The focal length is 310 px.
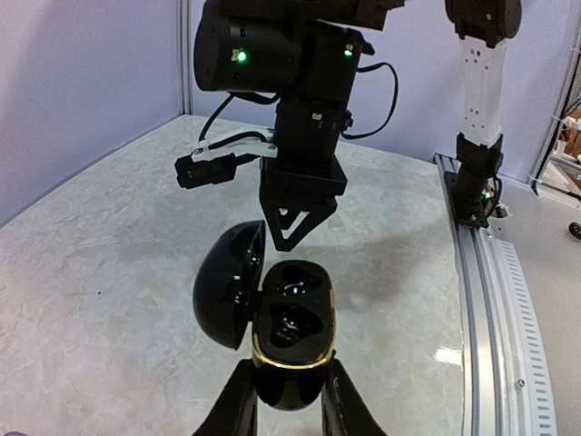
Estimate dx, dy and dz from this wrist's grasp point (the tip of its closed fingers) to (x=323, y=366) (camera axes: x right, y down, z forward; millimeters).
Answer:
(9, -14, -21)

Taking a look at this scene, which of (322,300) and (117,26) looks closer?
(322,300)

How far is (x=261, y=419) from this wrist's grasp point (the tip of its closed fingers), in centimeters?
18.1

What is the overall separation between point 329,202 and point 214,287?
0.185 metres

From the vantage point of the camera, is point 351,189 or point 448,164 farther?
point 448,164

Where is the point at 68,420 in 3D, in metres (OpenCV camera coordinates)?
(-0.199, 0.187, 0.188)

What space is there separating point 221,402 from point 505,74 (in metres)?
0.818

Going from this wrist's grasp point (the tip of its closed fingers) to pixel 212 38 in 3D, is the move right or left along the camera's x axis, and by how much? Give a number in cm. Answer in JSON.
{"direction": "left", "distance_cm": 4.6}

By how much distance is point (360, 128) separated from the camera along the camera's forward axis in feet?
2.519

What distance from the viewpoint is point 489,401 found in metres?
0.230

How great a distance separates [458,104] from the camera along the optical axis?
0.645 metres

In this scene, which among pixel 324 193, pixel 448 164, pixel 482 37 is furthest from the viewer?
pixel 448 164

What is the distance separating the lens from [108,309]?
29.7 cm

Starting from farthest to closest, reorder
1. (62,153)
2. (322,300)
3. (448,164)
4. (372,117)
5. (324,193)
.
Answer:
(372,117), (448,164), (62,153), (324,193), (322,300)

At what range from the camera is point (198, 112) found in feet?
2.933

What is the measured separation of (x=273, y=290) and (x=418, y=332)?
28.5cm

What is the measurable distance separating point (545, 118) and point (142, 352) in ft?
3.033

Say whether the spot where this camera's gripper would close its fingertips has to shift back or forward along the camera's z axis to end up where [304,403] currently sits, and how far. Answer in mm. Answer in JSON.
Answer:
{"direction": "back", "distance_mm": 17}

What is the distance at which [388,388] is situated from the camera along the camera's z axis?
25.2 cm

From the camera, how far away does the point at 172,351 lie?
0.270 metres

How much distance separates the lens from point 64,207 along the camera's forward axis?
0.438 m

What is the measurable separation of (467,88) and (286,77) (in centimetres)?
35.0

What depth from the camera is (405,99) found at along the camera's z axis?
68.8 centimetres

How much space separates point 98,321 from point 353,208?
0.402 m

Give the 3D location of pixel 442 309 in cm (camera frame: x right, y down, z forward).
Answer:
(18.8, 11.6, 33.3)

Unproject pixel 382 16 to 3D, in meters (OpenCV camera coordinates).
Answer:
(0.067, -0.140, 0.182)

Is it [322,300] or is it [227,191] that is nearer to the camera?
[322,300]
